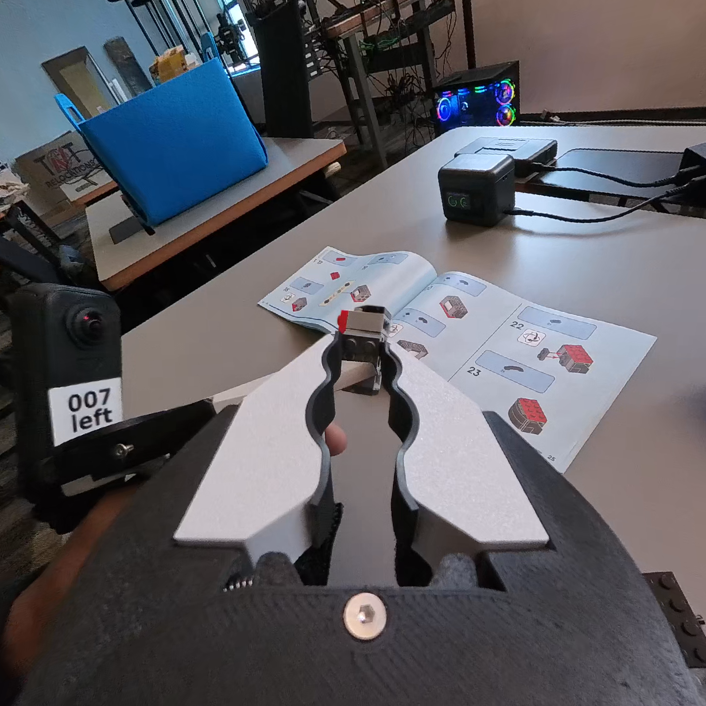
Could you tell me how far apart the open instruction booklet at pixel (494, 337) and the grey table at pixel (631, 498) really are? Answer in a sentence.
The open instruction booklet at pixel (494, 337) and the grey table at pixel (631, 498) sit about 14.4 centimeters from each other.
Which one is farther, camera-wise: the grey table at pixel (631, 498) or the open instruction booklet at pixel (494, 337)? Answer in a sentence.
Of the grey table at pixel (631, 498) and the open instruction booklet at pixel (494, 337), the camera is farther from the open instruction booklet.
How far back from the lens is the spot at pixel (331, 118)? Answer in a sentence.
From the viewpoint of this photo, the spot at pixel (331, 118) is 346.7 centimeters away.
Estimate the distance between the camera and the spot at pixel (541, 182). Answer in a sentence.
Along the camera's viewing axis, the spot at pixel (541, 182) is 43.7 centimeters out.
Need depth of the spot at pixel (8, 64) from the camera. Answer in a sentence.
The spot at pixel (8, 64) lies at roughly 471.5 centimeters from the camera.
